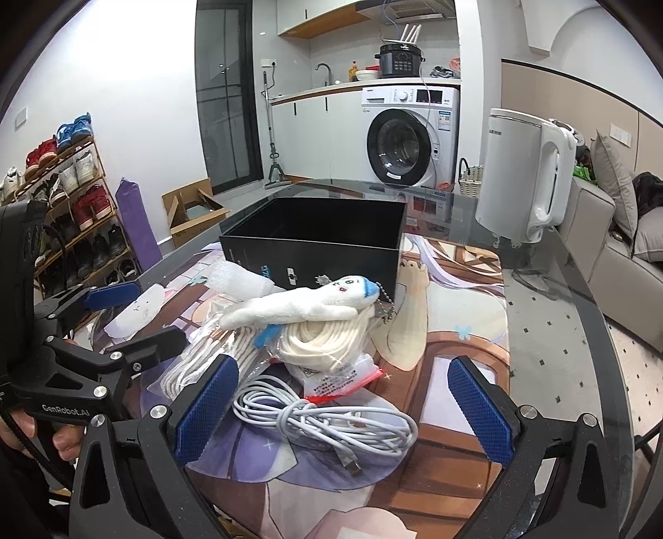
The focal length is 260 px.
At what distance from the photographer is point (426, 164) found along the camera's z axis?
3.814 feet

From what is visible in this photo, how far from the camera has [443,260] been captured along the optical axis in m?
0.32

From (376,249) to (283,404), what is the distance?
0.14m

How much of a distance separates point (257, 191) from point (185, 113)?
4.022 feet

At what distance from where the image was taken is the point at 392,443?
128mm

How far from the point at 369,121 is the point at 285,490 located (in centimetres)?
168.1

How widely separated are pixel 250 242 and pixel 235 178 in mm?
2355

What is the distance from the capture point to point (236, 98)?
170.8cm

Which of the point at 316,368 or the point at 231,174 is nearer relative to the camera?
the point at 316,368

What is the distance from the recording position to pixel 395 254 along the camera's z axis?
0.19 meters

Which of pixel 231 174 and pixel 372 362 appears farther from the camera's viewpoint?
pixel 231 174

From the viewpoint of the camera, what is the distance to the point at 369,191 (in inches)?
23.00

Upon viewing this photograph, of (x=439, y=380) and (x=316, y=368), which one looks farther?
(x=439, y=380)

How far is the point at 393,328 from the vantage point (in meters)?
0.23

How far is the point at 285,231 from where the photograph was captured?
0.34 metres

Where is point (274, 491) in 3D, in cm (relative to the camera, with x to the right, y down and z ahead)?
(-4.4, 12.8, 11.7)

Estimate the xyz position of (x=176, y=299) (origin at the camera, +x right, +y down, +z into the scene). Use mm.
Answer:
(-212, 15, 272)
